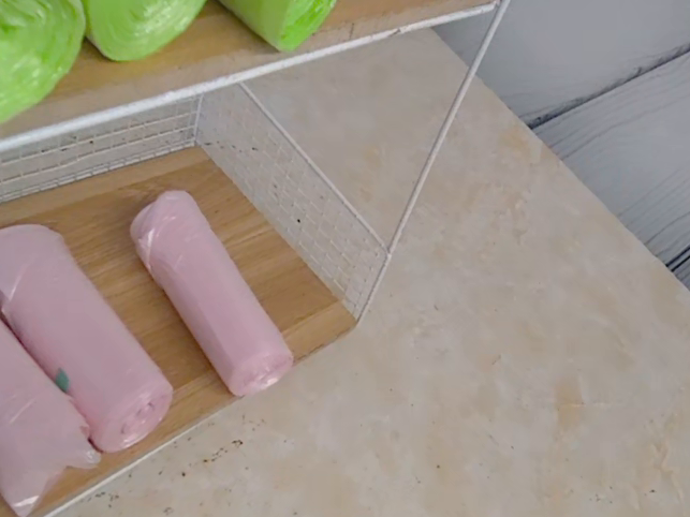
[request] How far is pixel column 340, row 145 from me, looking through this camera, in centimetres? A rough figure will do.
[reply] 67cm.
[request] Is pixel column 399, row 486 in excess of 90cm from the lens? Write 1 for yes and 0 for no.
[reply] 0
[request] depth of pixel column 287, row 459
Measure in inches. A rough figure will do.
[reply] 18in.
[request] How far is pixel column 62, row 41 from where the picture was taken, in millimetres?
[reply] 209mm.
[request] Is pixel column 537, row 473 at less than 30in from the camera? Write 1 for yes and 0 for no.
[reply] 1
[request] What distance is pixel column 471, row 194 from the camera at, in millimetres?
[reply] 690mm.
